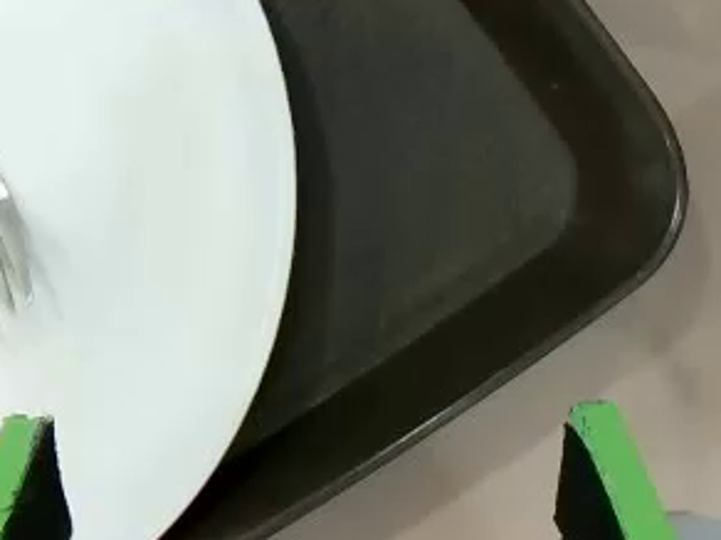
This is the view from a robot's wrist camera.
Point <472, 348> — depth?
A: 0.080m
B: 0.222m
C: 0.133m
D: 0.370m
B
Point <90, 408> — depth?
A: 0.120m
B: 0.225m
B
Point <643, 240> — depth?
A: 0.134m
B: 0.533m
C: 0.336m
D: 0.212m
D
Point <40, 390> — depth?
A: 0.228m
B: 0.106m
A
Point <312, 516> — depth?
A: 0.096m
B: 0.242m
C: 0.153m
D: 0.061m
B
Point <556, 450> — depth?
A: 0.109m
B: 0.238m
B
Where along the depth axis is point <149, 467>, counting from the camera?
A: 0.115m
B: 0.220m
B
